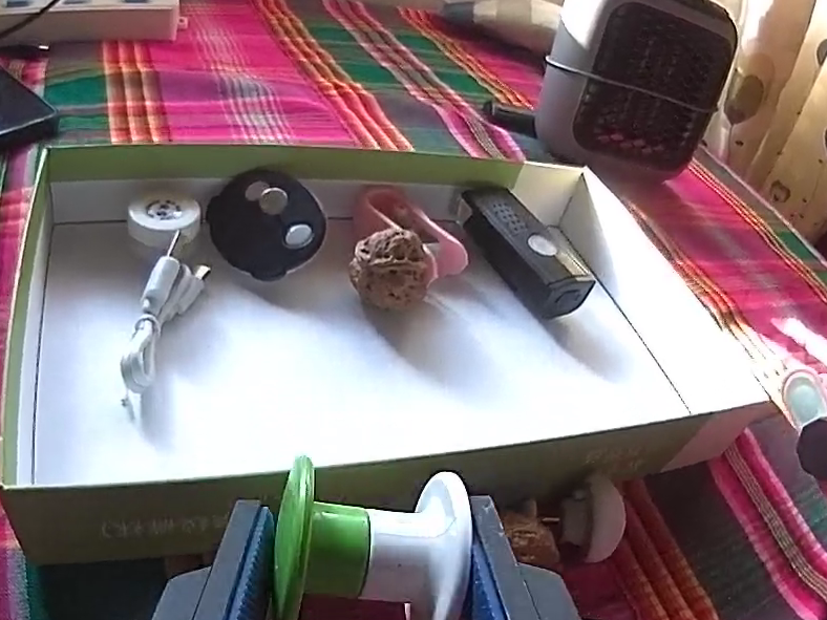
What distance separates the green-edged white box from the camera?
24.2 cm
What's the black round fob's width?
4.0 cm
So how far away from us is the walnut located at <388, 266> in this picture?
21.9 cm
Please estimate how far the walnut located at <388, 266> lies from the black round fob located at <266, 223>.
4.9 cm
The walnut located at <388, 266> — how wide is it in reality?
2.9 cm
